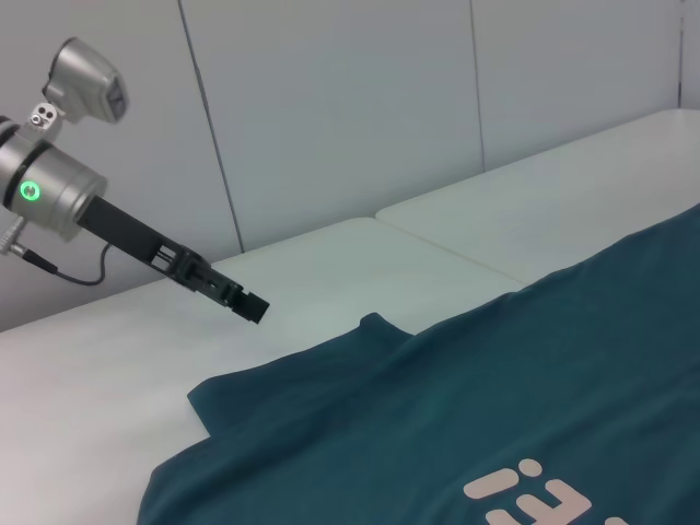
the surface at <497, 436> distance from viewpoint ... 43.8 cm
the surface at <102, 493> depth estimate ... 45.7 cm
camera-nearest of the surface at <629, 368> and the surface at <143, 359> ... The surface at <629, 368>
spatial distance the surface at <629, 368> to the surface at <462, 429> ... 13.5 cm
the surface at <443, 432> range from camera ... 44.8 cm
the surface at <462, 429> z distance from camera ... 44.8 cm
